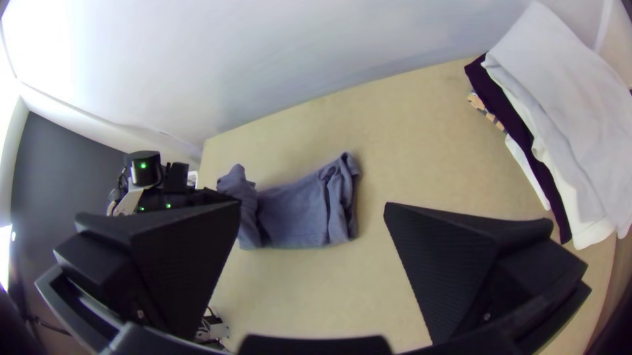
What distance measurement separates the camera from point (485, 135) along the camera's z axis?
0.287 m

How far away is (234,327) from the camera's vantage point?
48.0 centimetres

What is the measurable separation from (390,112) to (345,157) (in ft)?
0.396

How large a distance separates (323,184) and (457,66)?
0.351 m

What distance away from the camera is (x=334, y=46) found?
1.577ft

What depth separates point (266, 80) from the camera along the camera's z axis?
61.8cm

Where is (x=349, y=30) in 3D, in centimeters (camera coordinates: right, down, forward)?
(7.1, -25.6, 43.0)

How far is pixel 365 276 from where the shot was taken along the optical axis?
342 millimetres

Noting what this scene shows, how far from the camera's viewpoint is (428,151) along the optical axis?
0.344 metres

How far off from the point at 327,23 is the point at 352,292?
0.526 meters

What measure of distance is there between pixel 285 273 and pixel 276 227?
4.26 inches

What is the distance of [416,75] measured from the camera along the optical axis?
395 millimetres

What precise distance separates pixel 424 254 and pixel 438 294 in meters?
0.017

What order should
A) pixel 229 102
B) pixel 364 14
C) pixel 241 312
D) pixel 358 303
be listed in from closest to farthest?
pixel 358 303
pixel 364 14
pixel 241 312
pixel 229 102

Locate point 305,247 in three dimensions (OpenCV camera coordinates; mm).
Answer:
(-22, 197, 430)

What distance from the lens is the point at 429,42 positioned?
1.379 feet

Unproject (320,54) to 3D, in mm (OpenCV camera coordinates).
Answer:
(9, -232, 508)

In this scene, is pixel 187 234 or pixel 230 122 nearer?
pixel 187 234

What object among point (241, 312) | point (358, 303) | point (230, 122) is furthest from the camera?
point (230, 122)

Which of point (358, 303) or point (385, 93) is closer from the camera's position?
point (358, 303)

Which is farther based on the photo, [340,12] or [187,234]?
[340,12]

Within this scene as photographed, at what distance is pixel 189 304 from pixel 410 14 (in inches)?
19.87

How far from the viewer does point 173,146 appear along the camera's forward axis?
1.139 metres
